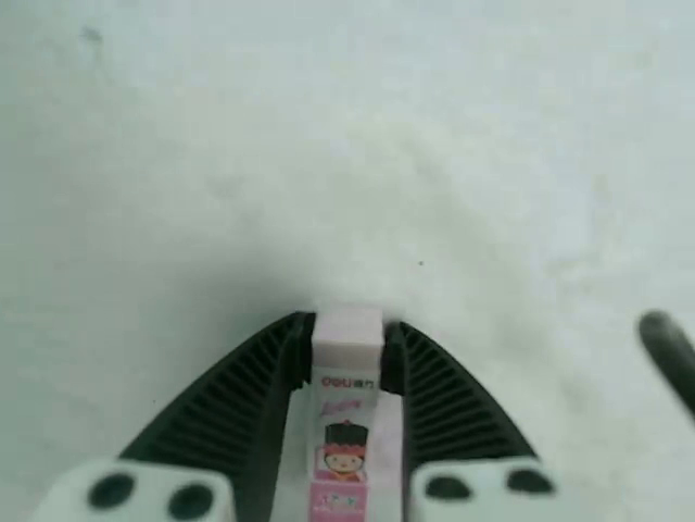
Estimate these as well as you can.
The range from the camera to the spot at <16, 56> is 114 millimeters.
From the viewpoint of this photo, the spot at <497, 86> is 112 millimeters away.
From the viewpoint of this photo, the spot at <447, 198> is 123 millimeters away.
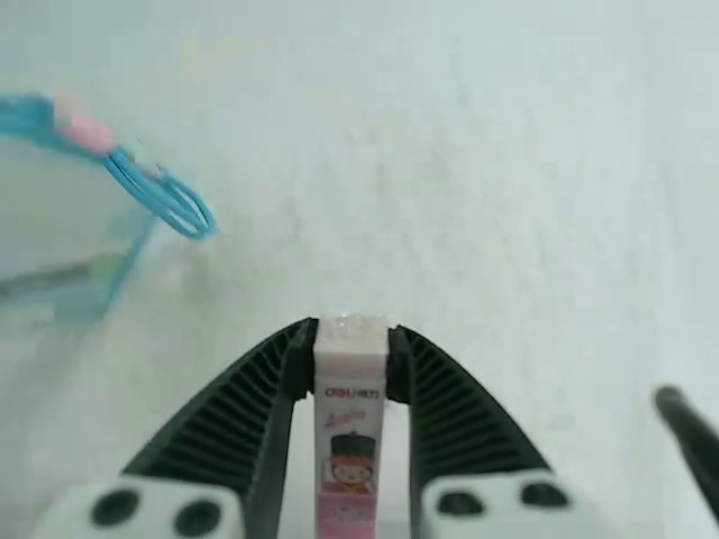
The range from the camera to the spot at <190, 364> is 356 millimeters.
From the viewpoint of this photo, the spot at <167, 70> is 429 millimeters away.
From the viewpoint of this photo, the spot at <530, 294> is 315 millimeters away.
